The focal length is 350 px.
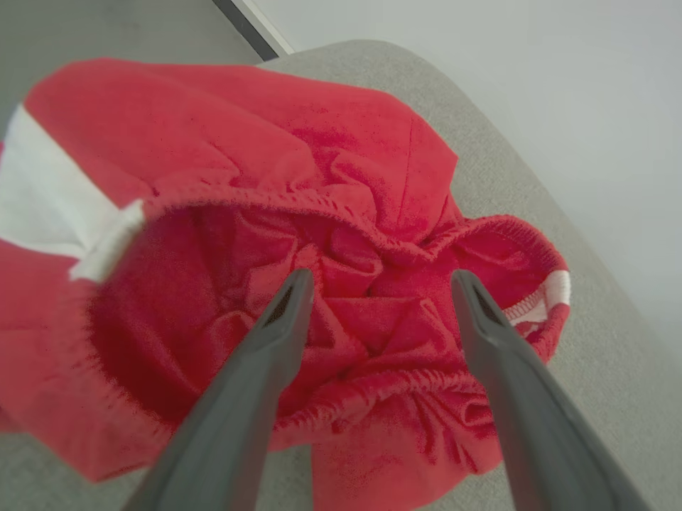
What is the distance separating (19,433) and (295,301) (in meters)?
0.103

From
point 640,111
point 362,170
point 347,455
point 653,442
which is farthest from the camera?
point 640,111

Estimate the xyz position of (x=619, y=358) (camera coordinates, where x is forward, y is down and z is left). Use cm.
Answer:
(25.2, 8.4, -22.6)

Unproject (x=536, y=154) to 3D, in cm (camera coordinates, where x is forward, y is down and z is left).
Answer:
(39.8, -12.4, -23.6)

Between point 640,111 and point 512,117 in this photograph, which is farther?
point 512,117

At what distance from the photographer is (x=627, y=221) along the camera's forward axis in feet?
1.217

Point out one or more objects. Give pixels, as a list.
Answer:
- elastic waistband (241, 197)

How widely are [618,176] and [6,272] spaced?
0.487m

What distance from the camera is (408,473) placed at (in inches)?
4.75

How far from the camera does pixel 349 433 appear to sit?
119 mm

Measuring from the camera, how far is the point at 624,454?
20.4cm

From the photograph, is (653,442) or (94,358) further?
(653,442)

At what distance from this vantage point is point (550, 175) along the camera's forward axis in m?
0.400

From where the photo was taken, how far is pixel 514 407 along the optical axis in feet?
0.215

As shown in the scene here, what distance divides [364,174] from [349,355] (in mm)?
80

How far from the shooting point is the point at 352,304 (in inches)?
5.44

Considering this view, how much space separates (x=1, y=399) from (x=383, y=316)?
118 millimetres

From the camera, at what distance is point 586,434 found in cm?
5.6
